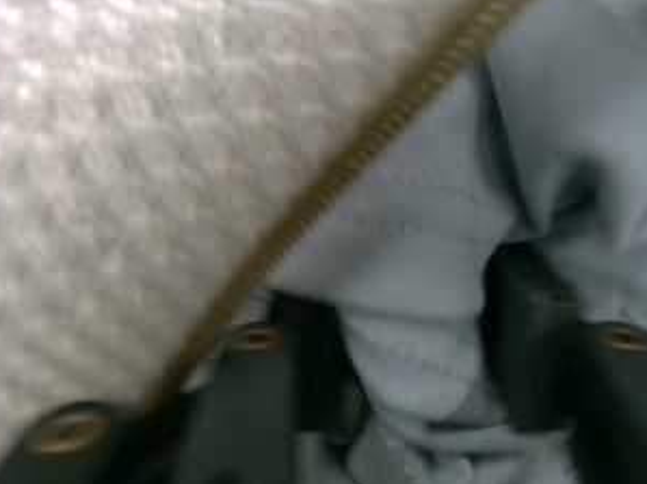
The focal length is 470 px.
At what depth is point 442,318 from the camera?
8.1cm

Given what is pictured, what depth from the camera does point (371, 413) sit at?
8.8cm

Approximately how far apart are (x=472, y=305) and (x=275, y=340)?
3.5cm

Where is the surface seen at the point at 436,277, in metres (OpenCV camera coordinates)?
(0.020, 0.006, 0.080)

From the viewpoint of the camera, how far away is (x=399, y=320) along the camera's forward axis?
82mm

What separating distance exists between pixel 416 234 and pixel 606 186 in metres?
0.034

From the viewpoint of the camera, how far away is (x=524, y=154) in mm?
78

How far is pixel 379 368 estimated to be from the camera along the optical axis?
0.270ft

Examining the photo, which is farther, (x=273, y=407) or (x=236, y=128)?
(x=236, y=128)

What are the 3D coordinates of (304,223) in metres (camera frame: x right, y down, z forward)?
(-0.003, -0.003, 0.081)

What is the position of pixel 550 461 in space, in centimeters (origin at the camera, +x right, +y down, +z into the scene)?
(4.3, 4.1, 8.5)

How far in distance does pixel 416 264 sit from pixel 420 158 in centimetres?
1.8

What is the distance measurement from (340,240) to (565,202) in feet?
0.136

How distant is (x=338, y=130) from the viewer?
7.7cm

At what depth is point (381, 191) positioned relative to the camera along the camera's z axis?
78mm

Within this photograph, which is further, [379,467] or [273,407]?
[379,467]

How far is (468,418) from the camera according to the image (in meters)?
0.083

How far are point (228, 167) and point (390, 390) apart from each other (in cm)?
4.8

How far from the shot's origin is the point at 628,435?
0.053 m

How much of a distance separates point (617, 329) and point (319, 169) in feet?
0.177
